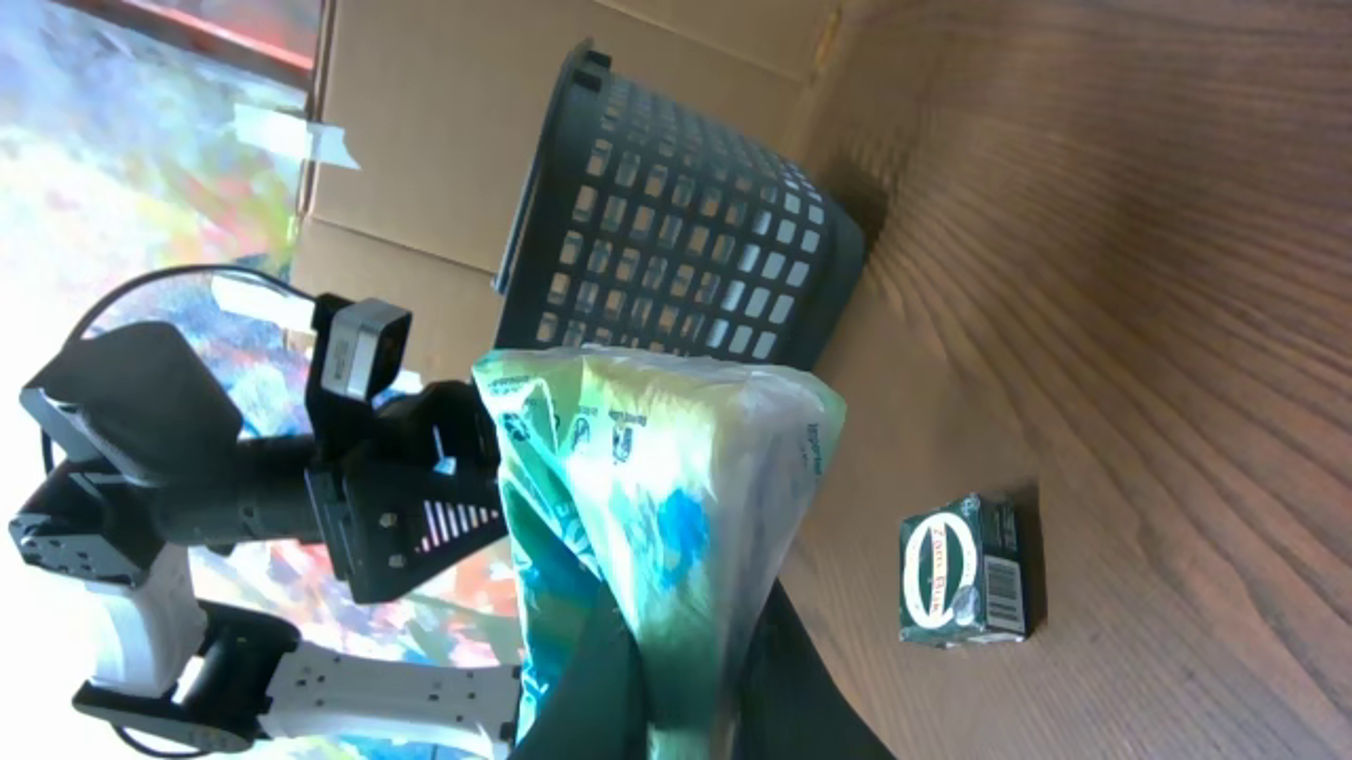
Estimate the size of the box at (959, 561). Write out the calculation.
Real size ≈ 6.4 cm
Edge pixels: (954, 502), (967, 643)
Apparent size = √((967 − 954)² + (643 − 502)²) = 142 px
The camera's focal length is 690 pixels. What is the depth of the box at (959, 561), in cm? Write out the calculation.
Depth = focal length × real size ÷ apparent size = 690 × 6.4 ÷ 142 = 31.1 cm
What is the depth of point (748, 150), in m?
0.602
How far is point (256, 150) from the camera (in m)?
0.920
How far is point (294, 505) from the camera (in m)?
0.347
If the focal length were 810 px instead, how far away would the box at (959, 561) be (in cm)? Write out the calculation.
Depth = focal length × real size ÷ apparent size = 810 × 6.4 ÷ 142 = 36.5 cm
